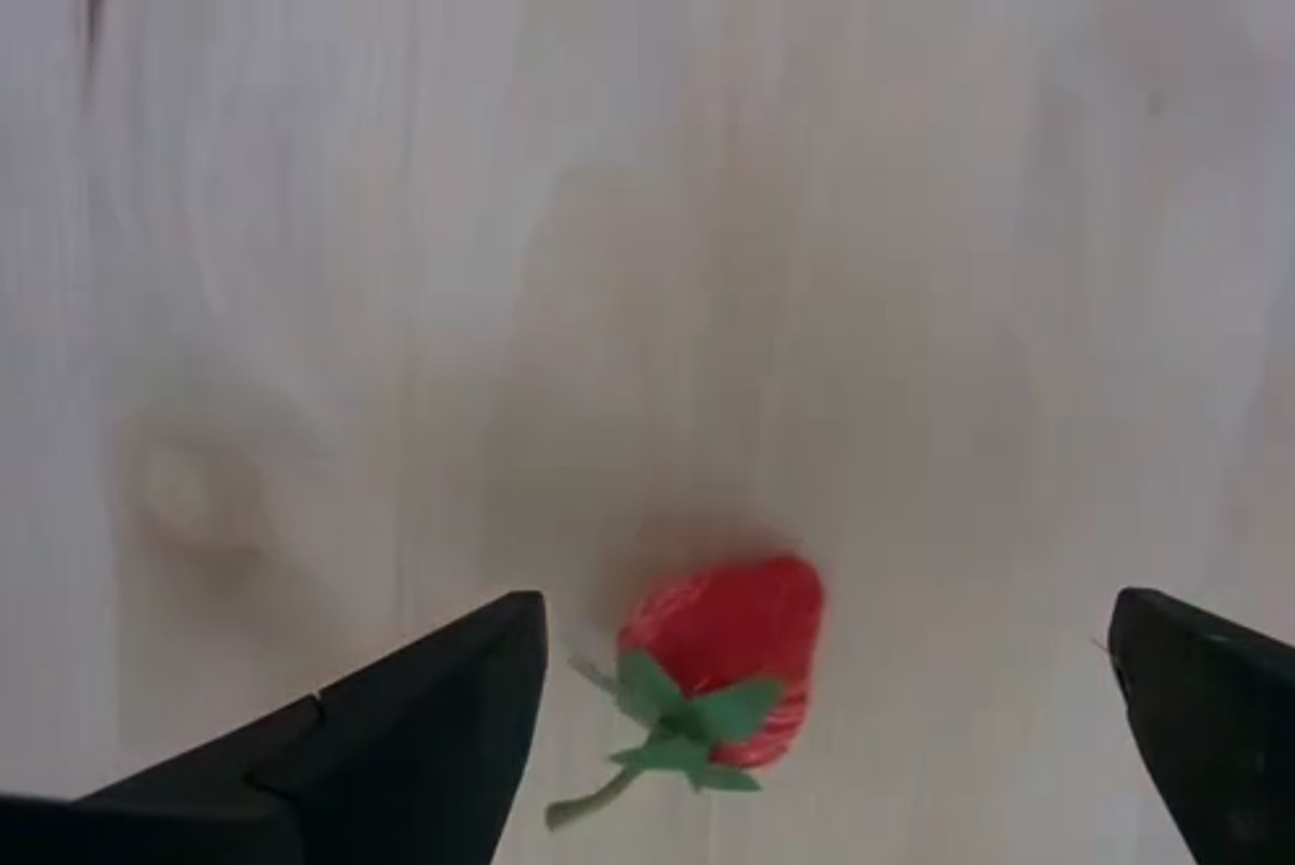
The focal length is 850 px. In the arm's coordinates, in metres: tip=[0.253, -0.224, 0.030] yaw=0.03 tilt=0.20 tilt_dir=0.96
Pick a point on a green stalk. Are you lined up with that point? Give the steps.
Green stalk: pixel (648, 691)
Going straight down, the gripper lands at: (772, 567)
Error right in the picture ≈ -0.020 m
Error up in the picture ≈ -0.015 m
Picture right, in the arm's axes = (cos(yaw), sin(yaw)) = (cos(0.03), sin(0.03)) = (1.000, 0.030)
Picture up, in the arm's axes = (-sin(yaw), cos(yaw)) = (-0.030, 1.000)
Move = error right × picture right + error up × picture up = -0.020 × (1.000, 0.030) + (-0.015) × (-0.030, 1.000) = (-0.020, -0.016) m
Goal = tip + move = (0.253, -0.224) + (-0.020, -0.016) = (0.233, -0.240) m
Length of the move = √((-0.020)² + (-0.016)²) = 0.026 m
Lined up (within 0.02 m)? 0.026 ≥ 0.02, so no
